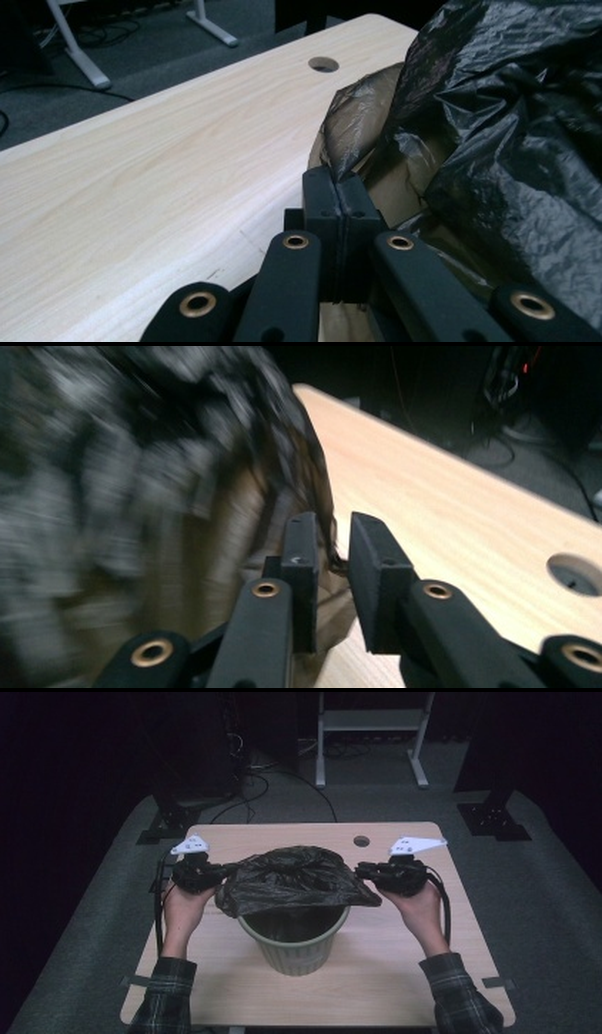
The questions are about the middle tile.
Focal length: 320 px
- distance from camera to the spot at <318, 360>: 140.3 cm
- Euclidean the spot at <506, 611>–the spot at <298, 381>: 133.2 cm
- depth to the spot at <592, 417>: 133.7 cm
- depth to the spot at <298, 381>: 140.8 cm
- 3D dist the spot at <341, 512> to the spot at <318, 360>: 123.4 cm
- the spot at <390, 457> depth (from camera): 45.4 cm
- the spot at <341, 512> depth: 37.6 cm
